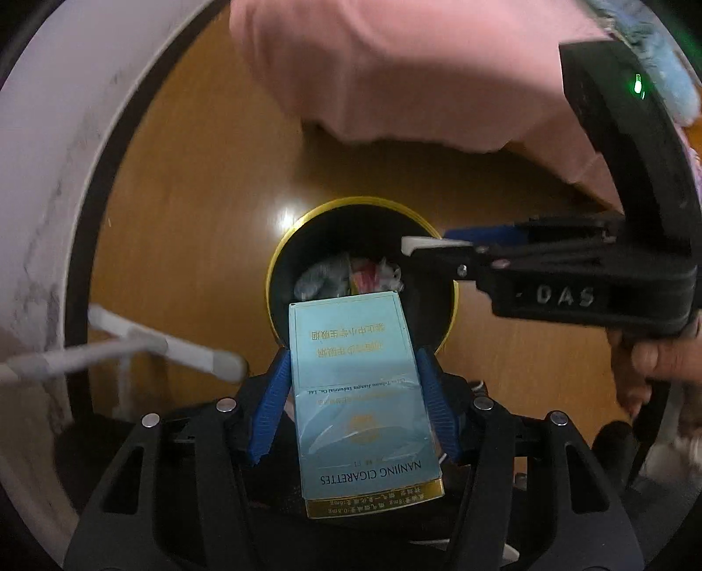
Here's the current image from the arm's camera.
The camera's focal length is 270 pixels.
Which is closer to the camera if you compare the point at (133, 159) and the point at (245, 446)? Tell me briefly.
The point at (245, 446), by the look of it.

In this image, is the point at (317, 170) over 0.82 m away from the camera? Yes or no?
no

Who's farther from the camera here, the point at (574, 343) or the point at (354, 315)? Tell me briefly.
The point at (574, 343) is more distant.

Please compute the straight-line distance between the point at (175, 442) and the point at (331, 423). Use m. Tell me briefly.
Around 0.060 m, point to point.

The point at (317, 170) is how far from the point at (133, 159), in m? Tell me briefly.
Close to 0.327 m.

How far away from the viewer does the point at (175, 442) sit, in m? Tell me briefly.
Depth: 0.061 m.

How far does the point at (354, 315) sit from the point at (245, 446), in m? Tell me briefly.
roughly 0.078 m

